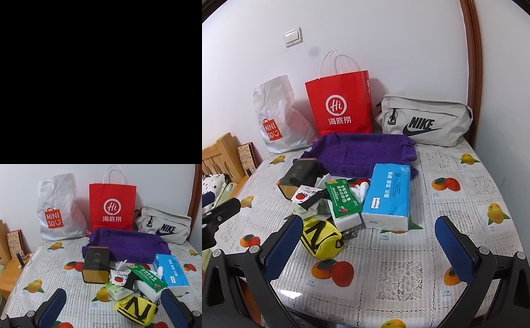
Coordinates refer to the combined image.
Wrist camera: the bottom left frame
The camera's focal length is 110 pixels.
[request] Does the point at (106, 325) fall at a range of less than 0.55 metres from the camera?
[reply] Yes.
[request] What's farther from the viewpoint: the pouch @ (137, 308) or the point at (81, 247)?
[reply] The point at (81, 247).
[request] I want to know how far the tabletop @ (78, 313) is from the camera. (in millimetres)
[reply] ~256 millimetres.
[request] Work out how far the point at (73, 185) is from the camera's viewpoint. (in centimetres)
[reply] ~43.9 centimetres.
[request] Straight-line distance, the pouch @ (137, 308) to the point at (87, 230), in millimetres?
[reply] ~485 millimetres.
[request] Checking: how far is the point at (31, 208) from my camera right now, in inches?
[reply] ~24.9 inches.
